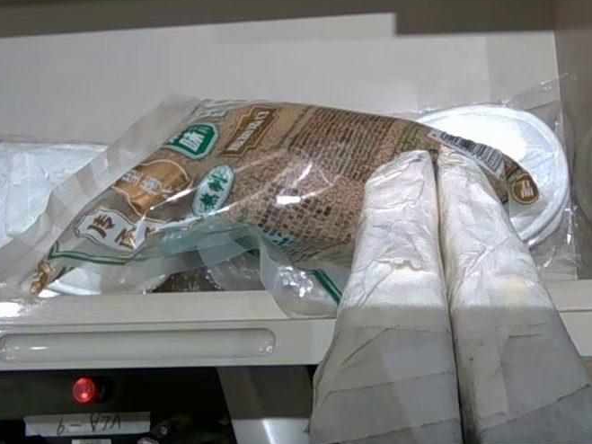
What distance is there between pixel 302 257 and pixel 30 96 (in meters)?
0.33

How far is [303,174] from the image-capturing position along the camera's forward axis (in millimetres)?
342

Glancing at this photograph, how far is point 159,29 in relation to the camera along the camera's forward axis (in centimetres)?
52.2

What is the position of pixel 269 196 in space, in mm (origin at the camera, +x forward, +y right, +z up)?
(335, -14, 15)

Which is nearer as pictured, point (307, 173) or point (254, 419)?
point (307, 173)

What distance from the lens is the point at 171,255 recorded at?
1.139 feet

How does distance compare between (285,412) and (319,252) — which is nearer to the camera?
(319,252)

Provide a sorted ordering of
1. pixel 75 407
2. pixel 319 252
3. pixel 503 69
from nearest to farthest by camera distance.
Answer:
1. pixel 319 252
2. pixel 503 69
3. pixel 75 407

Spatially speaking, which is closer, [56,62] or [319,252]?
[319,252]

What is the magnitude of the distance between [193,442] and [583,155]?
458mm

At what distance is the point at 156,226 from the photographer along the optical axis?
345 millimetres

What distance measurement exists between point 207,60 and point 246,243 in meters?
0.23

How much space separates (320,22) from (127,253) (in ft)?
0.88

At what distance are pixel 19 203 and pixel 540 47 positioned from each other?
42.5cm

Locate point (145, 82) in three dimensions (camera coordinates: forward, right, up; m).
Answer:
(0.516, -0.126, 0.120)

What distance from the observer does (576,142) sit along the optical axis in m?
0.41

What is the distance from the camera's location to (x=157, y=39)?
1.707 feet

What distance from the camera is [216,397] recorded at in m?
0.60

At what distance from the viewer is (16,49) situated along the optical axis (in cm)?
54.4

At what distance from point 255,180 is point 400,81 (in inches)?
7.51

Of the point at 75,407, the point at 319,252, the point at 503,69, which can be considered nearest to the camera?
the point at 319,252

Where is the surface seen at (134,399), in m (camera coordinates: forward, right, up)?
(0.617, -0.159, -0.178)

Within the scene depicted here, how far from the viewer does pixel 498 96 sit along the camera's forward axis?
0.45 meters
